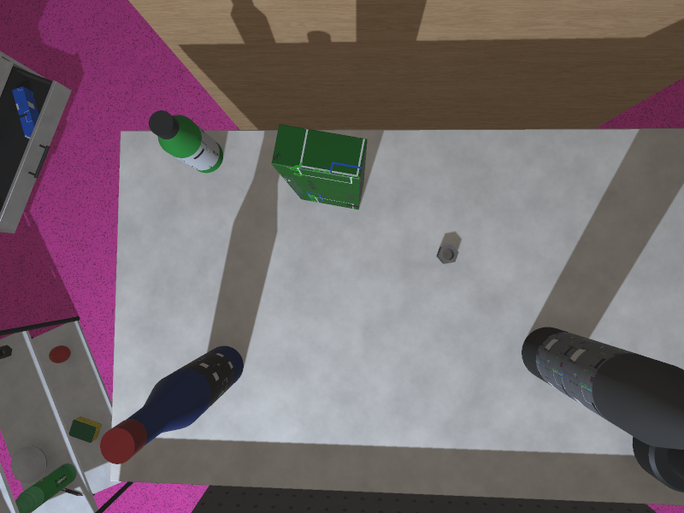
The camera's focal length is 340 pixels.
[INFO] the bottle at (174,403)–the box at (321,165) distance: 28.3 cm
[INFO] sensor-to-box at (321,165) distance: 33.5 cm
[INFO] sensor-to-nut at (451,250) distance: 49.8 cm
[INFO] the bottle at (174,403) z-depth: 34.9 cm
[INFO] camera depth of the spot at pixel (97,421): 136.4 cm
[INFO] d(the nut at (451,250), the spot at pixel (154,124)): 42.0 cm
